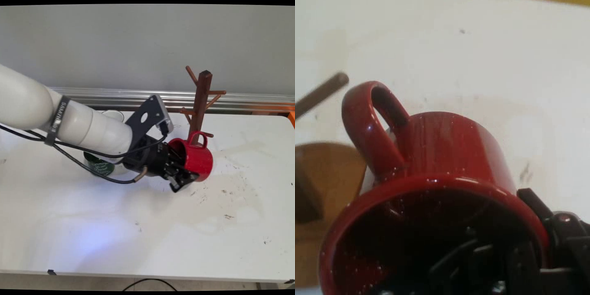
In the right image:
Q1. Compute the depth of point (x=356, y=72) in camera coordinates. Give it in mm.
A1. about 471 millimetres

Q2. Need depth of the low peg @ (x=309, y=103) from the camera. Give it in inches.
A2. about 9.3 inches

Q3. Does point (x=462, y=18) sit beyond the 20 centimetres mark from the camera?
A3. yep

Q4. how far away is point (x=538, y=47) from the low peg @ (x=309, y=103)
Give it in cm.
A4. about 35.3 centimetres

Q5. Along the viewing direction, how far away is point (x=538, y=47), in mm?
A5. about 497 millimetres

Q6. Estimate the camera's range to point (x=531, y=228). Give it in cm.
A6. about 13.0 centimetres

